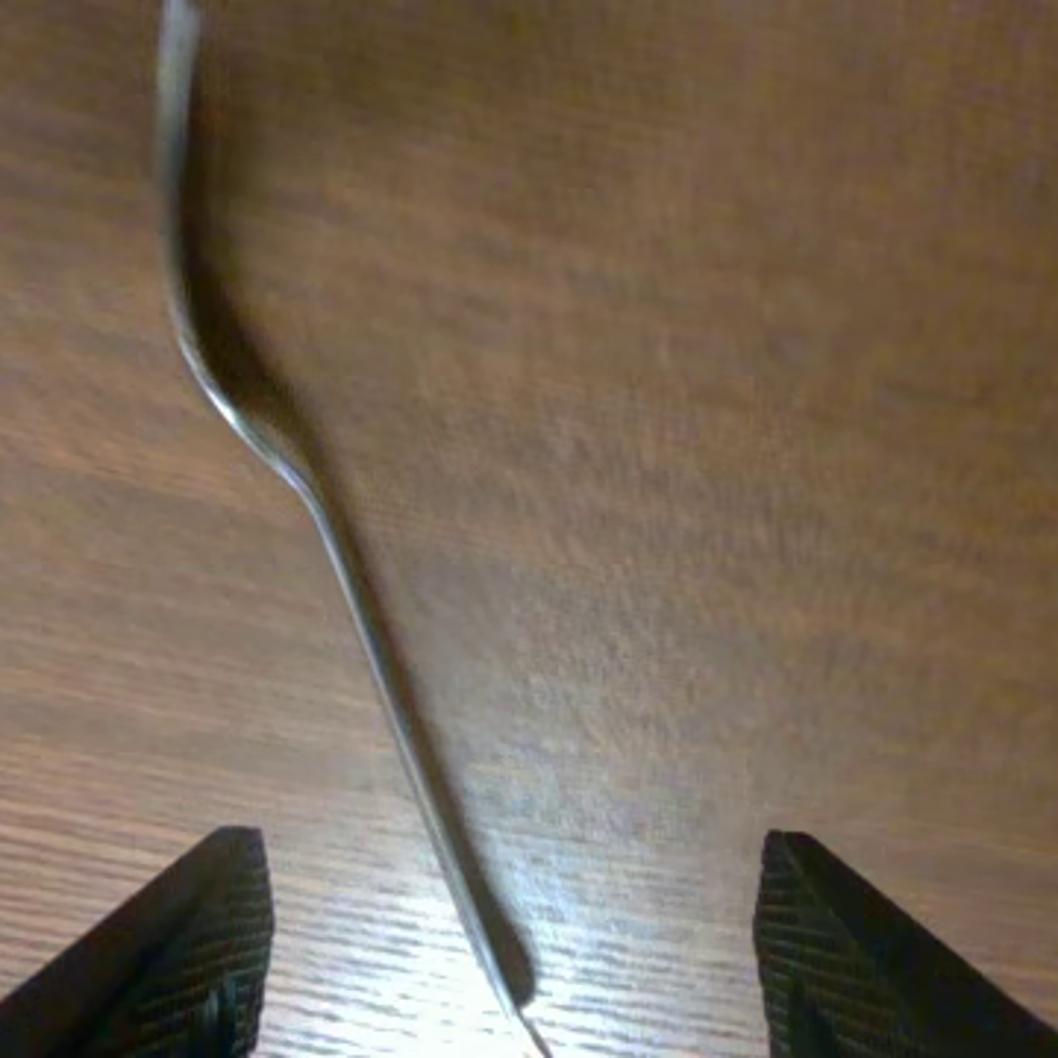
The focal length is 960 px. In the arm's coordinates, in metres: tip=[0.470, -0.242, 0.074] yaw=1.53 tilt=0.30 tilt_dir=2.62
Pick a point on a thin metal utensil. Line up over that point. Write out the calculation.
Thin metal utensil: at (239, 392)
Going straight down, the gripper lands at: (441, 641)
Offset right in the picture ≈ -0.034 m
Offset up in the picture ≈ 0.045 m
Picture right, in the arm's axes = (cos(yaw), sin(yaw)) = (cos(1.53), sin(1.53)) = (0.041, 0.999)
Picture up, in the arm's axes = (-sin(yaw), cos(yaw)) = (-0.999, 0.041)
Move = offset right · picture right + offset up · picture up = -0.034 · (0.041, 0.999) + 0.045 · (-0.999, 0.041) = (-0.046, -0.032) m
Target = tip + move = (0.470, -0.242) + (-0.046, -0.032) = (0.424, -0.274) m
Distance to move = √((-0.046)² + (-0.032)²) = 0.056 m
Lined up already (within 0.02 m)? 0.056 ≥ 0.02, so no
